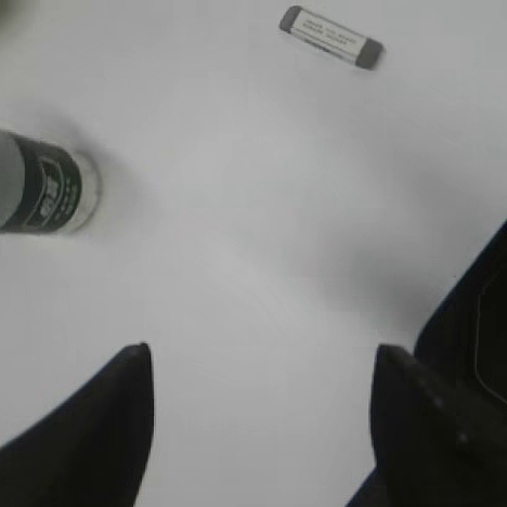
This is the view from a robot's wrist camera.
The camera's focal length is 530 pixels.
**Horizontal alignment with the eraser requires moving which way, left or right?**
right

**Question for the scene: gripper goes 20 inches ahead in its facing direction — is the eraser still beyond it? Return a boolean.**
false

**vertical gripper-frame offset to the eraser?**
up by 3.0 inches

